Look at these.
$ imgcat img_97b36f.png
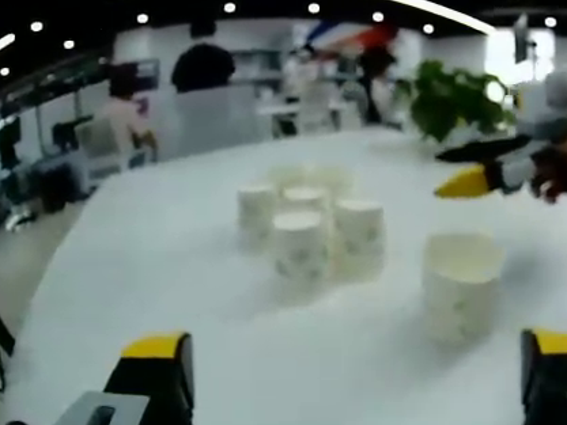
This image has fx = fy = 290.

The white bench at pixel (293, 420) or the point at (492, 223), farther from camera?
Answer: The point at (492, 223).
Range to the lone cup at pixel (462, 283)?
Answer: Roughly 16.5 cm from the viewpoint.
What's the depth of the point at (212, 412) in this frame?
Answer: It's roughly 18.3 cm from the lens.
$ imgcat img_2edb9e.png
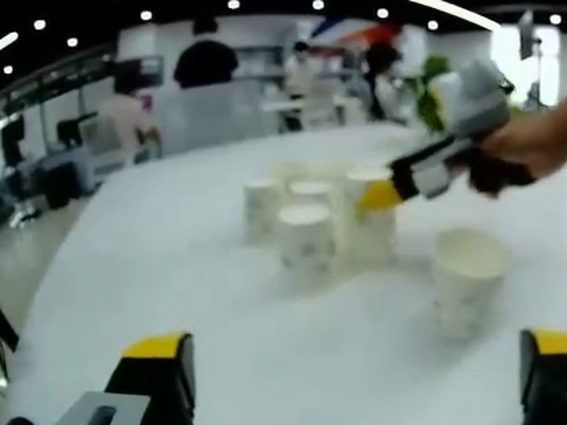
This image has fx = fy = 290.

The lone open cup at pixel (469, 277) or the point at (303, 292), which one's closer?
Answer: The lone open cup at pixel (469, 277).
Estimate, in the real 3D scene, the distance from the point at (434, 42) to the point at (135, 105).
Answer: They're about 620.6 cm apart.
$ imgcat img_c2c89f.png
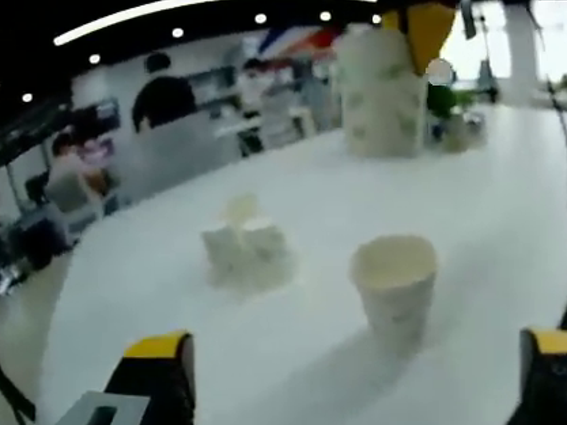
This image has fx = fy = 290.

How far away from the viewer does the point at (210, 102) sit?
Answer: Estimated at 483.6 cm.
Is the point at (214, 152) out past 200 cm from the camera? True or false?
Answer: false
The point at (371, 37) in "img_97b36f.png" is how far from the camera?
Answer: Estimated at 493.2 cm.
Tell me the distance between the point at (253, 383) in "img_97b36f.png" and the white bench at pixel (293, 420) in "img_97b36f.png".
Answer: Estimated: 4.7 cm.
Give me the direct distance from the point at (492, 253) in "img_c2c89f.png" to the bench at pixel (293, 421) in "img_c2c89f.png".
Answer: Close to 31.2 cm.
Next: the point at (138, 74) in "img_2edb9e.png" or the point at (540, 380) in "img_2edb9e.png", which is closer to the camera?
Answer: The point at (540, 380) in "img_2edb9e.png" is nearer the lens.
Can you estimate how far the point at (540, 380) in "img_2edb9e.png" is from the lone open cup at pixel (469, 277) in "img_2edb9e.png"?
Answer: Around 12.4 cm, point to point.
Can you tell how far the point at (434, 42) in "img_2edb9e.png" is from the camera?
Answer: Approximately 503.0 cm.
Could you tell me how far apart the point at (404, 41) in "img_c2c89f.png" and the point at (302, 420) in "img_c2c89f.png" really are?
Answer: About 28.9 cm, straight-line.
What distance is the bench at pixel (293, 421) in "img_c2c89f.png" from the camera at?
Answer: The bench at pixel (293, 421) in "img_c2c89f.png" sits about 19.8 cm away.
